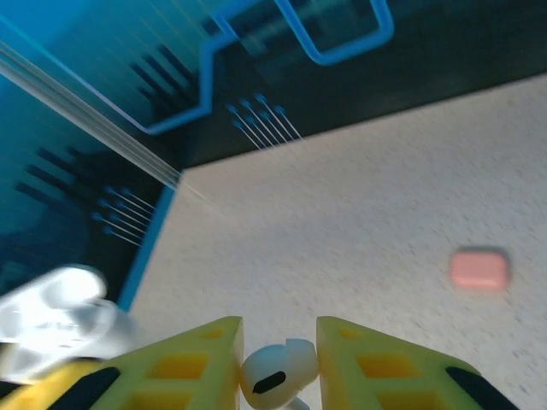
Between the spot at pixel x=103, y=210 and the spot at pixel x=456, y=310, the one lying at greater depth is the spot at pixel x=103, y=210.
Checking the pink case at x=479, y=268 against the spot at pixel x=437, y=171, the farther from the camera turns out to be the spot at pixel x=437, y=171.
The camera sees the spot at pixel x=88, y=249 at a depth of 76.7cm.
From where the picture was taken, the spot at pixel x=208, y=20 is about 51.7cm away.
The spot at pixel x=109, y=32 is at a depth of 57.9cm.
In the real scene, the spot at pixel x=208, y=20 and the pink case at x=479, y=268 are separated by 51.5cm, point to point.
